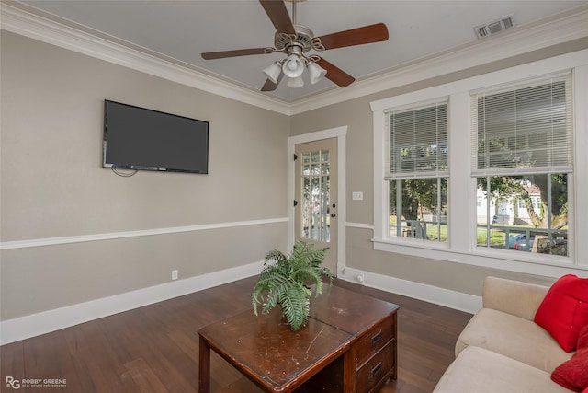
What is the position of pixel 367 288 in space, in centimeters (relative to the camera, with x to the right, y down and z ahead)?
(98, 122, 353)

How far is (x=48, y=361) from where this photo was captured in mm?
2039

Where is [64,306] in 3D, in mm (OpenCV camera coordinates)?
(-2178, 1039, 2535)

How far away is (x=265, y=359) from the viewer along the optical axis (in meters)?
1.26

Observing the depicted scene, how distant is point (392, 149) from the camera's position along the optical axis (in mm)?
3520

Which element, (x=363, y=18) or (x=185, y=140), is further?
(x=185, y=140)

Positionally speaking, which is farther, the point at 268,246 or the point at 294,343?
the point at 268,246

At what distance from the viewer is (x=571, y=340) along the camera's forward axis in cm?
141

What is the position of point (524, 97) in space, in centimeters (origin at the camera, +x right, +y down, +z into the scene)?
(227, -98, 263)

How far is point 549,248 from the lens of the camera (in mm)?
2521

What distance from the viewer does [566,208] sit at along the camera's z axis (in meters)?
2.43

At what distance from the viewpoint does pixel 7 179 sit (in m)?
2.28

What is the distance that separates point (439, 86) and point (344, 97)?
50.2 inches

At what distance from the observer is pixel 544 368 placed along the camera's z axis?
1339 millimetres

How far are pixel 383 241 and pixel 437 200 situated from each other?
32.7 inches

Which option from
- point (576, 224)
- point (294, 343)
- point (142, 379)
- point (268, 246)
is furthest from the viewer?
point (268, 246)

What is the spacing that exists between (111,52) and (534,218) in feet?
15.0

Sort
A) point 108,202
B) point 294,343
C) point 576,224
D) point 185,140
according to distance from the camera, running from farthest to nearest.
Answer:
point 185,140 > point 108,202 > point 576,224 > point 294,343

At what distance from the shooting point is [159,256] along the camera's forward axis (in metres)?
3.18

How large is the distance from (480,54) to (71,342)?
4752mm

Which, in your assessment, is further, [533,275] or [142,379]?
[533,275]

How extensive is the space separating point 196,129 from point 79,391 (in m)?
2.73

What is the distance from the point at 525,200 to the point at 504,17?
168 cm
